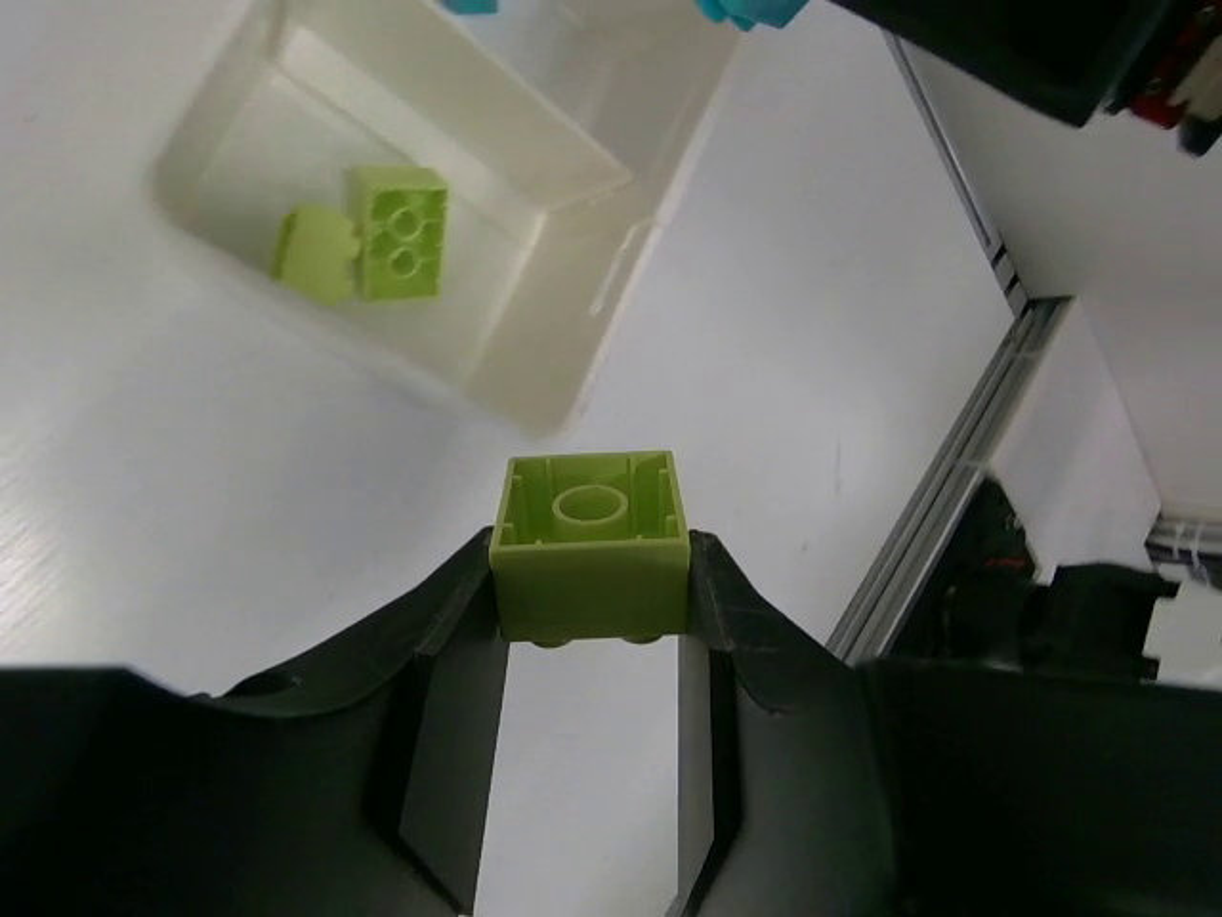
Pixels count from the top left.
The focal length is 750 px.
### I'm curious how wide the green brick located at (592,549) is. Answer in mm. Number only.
31

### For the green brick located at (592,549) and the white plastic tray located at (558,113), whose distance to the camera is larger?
white plastic tray

